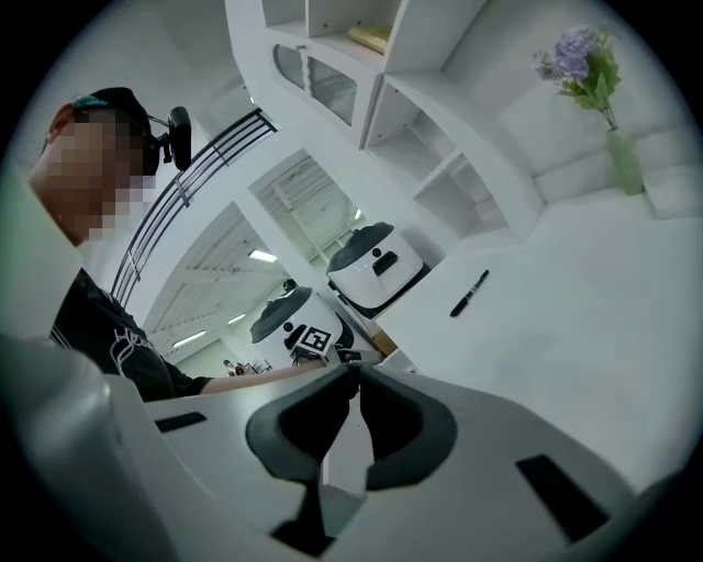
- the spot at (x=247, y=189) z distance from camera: 1540 millimeters
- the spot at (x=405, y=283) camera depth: 970 millimeters
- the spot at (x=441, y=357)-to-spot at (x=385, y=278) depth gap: 729 millimeters
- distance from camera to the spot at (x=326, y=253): 3741 millimeters
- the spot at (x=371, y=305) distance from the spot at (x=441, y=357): 736 millimeters
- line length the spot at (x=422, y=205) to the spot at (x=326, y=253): 3343 millimeters
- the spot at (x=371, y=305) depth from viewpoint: 974 millimeters
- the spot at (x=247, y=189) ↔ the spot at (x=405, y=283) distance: 1927 millimeters
